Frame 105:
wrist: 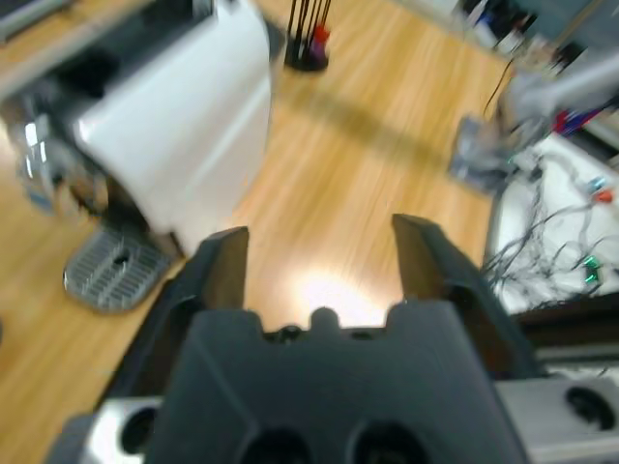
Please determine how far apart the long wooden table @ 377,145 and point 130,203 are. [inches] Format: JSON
{"answer_in": 16.4}
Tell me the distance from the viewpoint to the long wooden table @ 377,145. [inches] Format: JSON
{"answer_in": 20.0}
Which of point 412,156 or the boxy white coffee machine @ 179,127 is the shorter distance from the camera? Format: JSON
{"answer": "boxy white coffee machine @ 179,127"}
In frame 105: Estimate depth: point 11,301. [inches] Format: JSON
{"answer_in": 11.1}
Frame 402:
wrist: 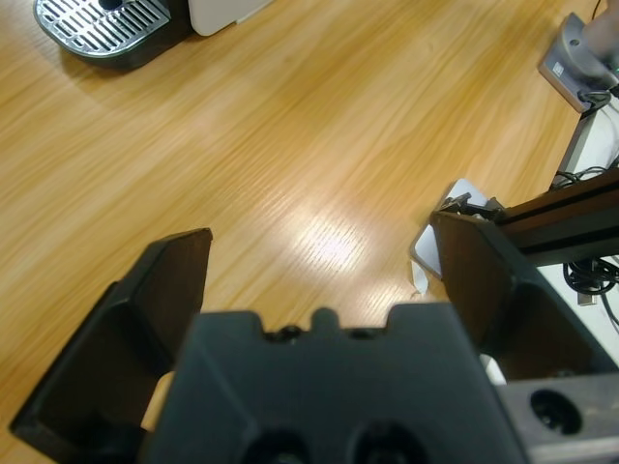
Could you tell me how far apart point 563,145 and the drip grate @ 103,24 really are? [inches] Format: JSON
{"answer_in": 20.7}
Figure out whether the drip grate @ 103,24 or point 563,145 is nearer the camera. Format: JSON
{"answer": "drip grate @ 103,24"}
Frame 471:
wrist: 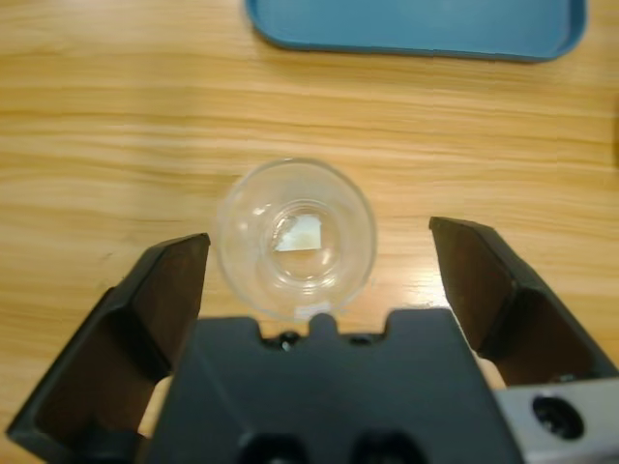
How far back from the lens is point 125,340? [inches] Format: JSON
{"answer_in": 2.9}
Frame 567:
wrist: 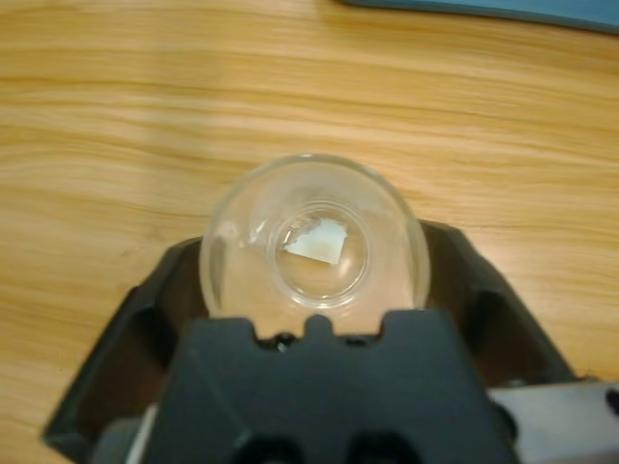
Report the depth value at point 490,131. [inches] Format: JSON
{"answer_in": 6.3}
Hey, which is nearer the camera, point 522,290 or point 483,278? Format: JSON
{"answer": "point 483,278"}
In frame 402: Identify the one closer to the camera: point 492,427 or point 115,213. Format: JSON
{"answer": "point 492,427"}
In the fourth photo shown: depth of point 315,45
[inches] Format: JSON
{"answer_in": 6.4}
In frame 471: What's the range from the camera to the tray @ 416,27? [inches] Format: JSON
{"answer_in": 7.8}
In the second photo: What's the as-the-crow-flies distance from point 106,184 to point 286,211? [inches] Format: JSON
{"answer_in": 5.4}
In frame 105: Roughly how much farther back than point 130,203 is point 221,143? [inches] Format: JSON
{"answer_in": 2.3}
